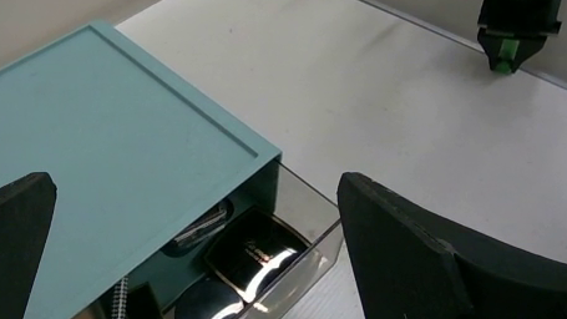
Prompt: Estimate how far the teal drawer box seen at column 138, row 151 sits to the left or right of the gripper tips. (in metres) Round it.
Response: left: 0.05 meters

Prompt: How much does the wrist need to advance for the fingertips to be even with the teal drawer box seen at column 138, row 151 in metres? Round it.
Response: 0.13 meters

